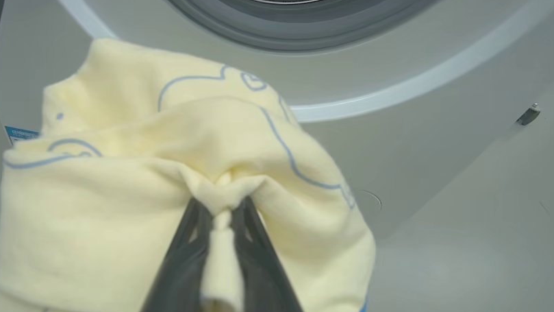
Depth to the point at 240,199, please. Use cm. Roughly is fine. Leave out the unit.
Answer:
9
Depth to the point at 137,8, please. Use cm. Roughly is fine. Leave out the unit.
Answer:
29
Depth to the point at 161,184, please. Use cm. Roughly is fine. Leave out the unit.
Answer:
10
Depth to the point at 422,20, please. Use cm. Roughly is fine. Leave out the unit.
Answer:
32
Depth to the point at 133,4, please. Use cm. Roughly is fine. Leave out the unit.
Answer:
29
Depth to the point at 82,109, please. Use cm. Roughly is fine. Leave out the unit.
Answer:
11
